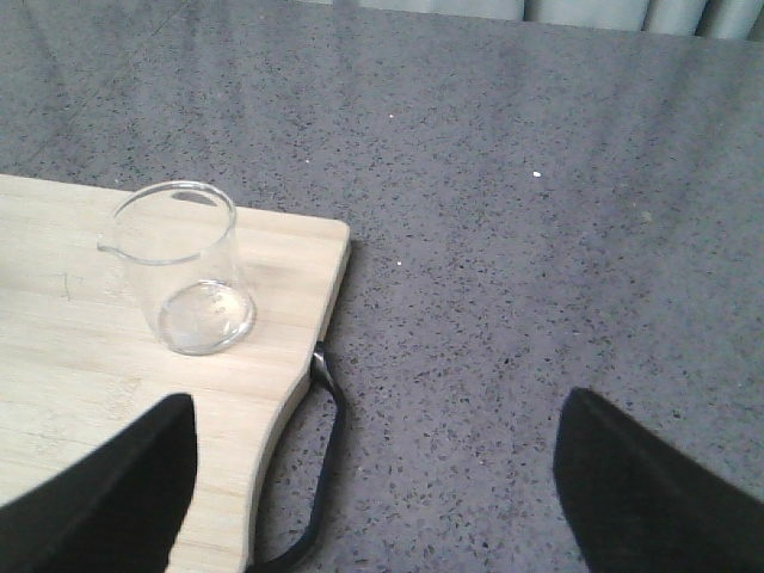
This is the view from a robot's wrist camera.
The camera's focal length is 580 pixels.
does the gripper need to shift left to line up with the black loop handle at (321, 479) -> Yep.
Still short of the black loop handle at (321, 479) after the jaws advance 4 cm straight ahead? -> Yep.
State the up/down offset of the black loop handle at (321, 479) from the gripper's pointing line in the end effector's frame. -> In the wrist view, the vertical jog that puts the tool tip in line with the black loop handle at (321, 479) is 8.2 cm down.
